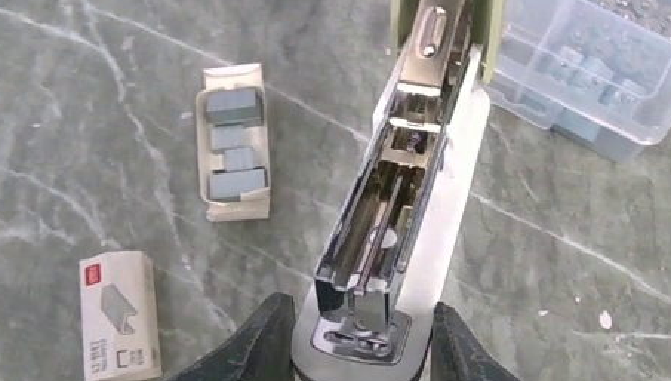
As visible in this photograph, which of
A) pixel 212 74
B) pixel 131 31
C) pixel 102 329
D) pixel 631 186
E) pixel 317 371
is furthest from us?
pixel 131 31

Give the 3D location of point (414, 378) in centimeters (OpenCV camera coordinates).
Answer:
(1.6, 3.9, 12.8)

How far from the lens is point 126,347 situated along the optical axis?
27.2 centimetres

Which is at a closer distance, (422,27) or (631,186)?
(422,27)

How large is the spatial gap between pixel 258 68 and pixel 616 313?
21.0 cm

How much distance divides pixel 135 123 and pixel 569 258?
224mm

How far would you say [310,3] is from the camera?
0.353 m

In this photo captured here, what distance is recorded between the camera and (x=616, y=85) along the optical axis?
27.8cm

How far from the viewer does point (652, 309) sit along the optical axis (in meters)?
0.279

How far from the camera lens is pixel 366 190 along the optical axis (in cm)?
14.0

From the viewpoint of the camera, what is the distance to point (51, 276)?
1.012ft

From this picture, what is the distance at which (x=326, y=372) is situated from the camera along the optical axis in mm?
127

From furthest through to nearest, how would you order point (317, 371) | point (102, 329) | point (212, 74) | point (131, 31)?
point (131, 31)
point (212, 74)
point (102, 329)
point (317, 371)

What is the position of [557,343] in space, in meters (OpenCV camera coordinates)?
(0.101, 0.069, 0.277)

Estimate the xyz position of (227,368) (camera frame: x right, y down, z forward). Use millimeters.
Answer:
(-17, 28, 99)

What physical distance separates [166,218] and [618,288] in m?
0.216

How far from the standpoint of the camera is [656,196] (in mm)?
298

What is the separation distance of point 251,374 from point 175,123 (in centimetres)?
25.2

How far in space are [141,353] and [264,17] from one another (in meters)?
0.184

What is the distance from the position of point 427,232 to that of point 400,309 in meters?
0.019

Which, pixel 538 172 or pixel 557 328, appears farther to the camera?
pixel 538 172

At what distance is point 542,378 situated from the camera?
27.2cm

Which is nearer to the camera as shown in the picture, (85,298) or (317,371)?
(317,371)
